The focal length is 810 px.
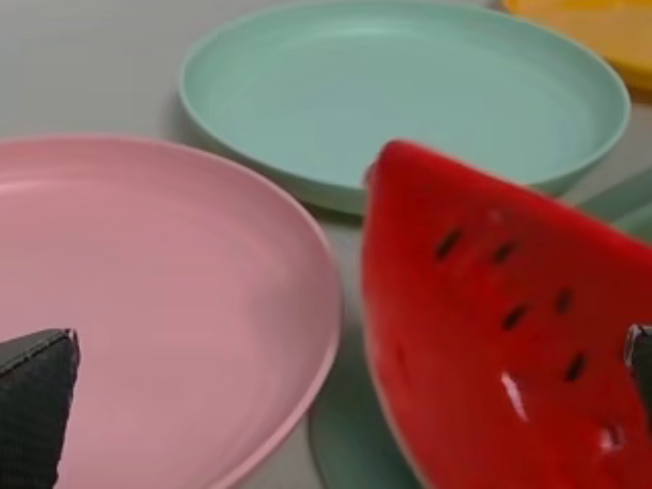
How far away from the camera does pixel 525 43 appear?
0.401m

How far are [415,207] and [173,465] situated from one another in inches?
3.48

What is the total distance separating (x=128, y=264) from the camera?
267mm

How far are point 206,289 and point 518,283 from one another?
118mm

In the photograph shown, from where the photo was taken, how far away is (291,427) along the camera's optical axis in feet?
0.647

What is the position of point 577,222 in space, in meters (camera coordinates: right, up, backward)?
(0.049, 0.004, -0.160)

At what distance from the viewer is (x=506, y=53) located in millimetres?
407

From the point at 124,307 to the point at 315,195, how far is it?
0.082 meters

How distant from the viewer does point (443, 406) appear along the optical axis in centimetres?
18.5

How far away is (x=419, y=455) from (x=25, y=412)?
0.124m

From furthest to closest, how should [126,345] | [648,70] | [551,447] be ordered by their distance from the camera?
[648,70] → [126,345] → [551,447]

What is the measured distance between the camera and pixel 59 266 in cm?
26.5

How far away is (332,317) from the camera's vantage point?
22.7cm

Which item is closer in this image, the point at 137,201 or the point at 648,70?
the point at 137,201

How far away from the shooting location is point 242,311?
0.814 feet

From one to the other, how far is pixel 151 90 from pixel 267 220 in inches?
5.80

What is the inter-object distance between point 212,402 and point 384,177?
8.1cm

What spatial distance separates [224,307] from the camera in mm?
249

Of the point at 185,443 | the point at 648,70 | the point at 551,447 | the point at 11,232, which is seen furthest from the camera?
the point at 648,70

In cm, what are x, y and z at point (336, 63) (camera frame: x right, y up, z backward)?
(0.5, 8.9, -40.3)

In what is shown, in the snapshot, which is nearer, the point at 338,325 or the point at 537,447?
the point at 537,447

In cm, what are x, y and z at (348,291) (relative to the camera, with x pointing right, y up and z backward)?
(0.7, -1.5, -26.3)

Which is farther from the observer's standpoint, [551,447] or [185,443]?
[185,443]
